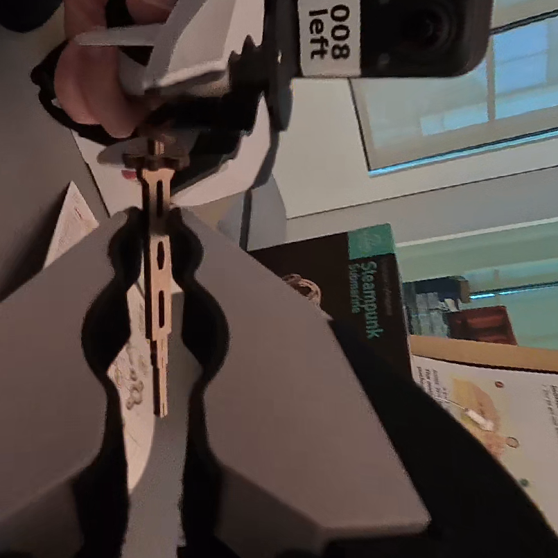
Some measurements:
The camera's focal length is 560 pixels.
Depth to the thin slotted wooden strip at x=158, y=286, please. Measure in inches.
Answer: 5.5 in or so.
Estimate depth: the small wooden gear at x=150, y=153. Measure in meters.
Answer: The small wooden gear at x=150, y=153 sits about 0.140 m away.
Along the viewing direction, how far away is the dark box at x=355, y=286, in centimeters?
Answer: Roughly 51.6 cm from the viewpoint.
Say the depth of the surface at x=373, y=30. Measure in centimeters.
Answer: 25.7 cm.
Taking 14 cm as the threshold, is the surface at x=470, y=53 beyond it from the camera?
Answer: Yes.
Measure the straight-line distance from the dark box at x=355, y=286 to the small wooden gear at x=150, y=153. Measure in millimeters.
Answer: Around 391 mm.
